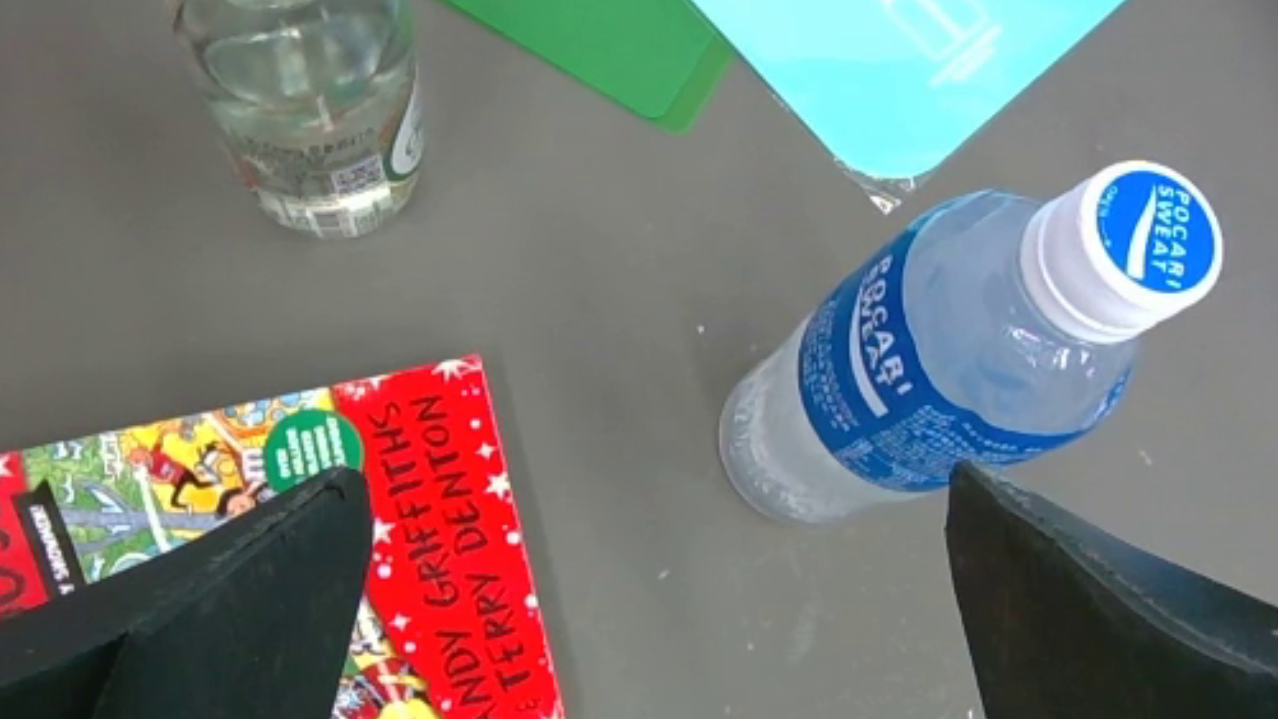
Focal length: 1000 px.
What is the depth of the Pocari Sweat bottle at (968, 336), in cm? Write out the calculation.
Real size ≈ 6.0 cm
Opposite edges: (928, 214), (1011, 463)
Size in the image = √((1011 − 928)² + (463 − 214)²) = 262 px
Distance = focal length × real size ÷ size in the image = 1000 × 6.0 ÷ 262 = 22.9 cm
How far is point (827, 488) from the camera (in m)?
0.305
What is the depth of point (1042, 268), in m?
0.190
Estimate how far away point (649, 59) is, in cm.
40.6
